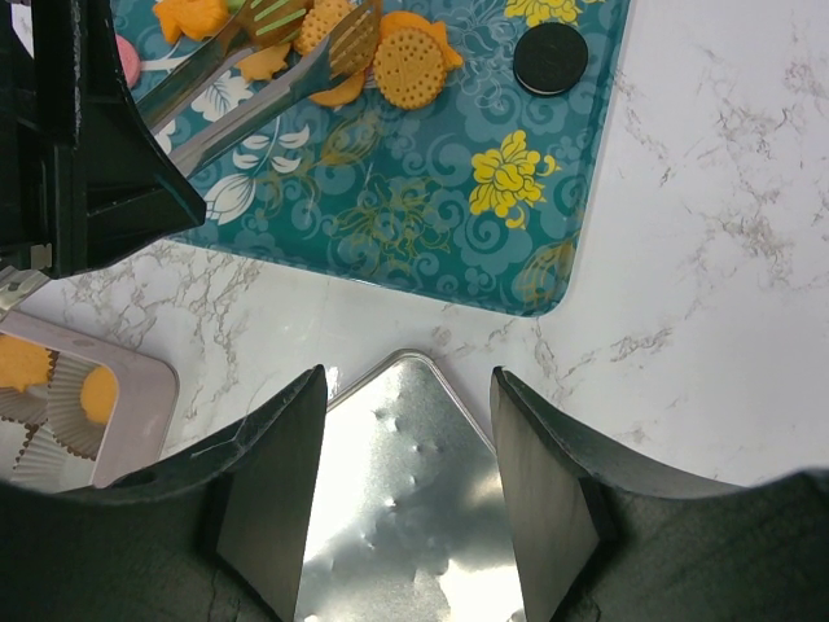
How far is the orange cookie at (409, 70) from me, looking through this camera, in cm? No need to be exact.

Approximately 32 cm.

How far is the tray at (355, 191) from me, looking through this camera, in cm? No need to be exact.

Approximately 34 cm.

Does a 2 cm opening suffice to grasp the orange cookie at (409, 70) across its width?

no

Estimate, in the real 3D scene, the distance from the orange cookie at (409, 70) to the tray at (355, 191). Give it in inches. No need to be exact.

I get 3 in.

